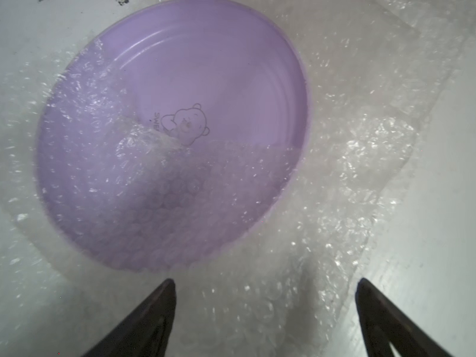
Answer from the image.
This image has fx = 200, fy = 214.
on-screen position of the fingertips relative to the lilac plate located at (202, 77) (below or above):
Below.
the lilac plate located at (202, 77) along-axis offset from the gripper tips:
13.5 cm.
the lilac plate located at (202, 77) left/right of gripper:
Left.
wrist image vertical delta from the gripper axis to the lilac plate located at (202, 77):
7.9 cm up.
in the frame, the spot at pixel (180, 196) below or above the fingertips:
Above.
